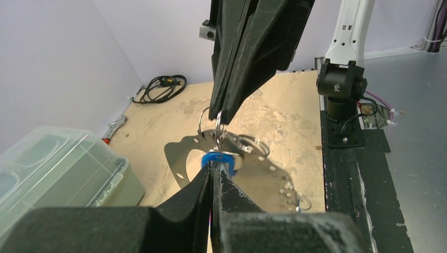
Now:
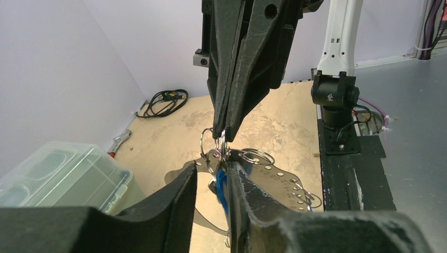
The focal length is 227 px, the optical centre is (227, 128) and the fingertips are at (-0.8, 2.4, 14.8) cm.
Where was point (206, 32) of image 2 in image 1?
[215, 3]
